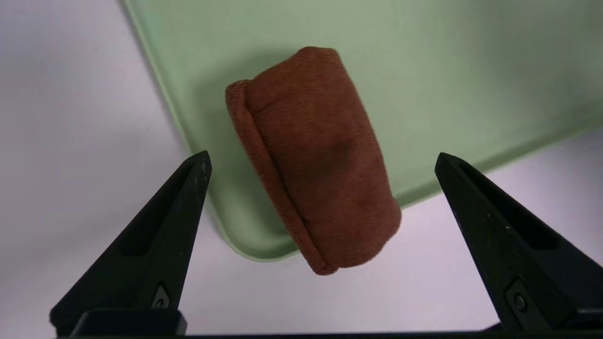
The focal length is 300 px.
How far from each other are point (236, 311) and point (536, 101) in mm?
298

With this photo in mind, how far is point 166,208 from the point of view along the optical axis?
0.090m

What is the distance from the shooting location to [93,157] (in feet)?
0.671

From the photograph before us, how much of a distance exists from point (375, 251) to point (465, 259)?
5.06 inches

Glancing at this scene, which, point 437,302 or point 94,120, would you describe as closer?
point 94,120

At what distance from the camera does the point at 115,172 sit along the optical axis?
0.682ft

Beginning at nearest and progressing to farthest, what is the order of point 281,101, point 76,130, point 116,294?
point 116,294 < point 281,101 < point 76,130

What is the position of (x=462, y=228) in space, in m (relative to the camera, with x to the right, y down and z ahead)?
(0.057, 0.020, 0.105)

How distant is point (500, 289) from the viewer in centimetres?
8.5

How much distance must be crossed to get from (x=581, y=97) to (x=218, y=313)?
0.349 metres

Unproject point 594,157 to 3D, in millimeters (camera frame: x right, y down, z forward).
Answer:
(261, -12, 267)

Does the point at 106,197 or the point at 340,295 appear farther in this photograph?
the point at 340,295

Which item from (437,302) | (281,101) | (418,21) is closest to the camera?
(281,101)

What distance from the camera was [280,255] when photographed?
0.735 feet

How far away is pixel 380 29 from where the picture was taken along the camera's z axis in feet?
0.739

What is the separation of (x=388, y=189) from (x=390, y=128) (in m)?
0.066

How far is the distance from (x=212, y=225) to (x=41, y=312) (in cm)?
13.0

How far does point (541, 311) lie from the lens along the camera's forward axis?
69 millimetres

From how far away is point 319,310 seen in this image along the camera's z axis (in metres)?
0.242

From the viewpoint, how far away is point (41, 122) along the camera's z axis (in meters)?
0.198

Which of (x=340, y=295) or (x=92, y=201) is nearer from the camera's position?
(x=92, y=201)

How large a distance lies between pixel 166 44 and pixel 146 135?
2.49 inches

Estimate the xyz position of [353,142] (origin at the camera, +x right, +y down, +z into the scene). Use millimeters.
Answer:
(29, -16, 170)
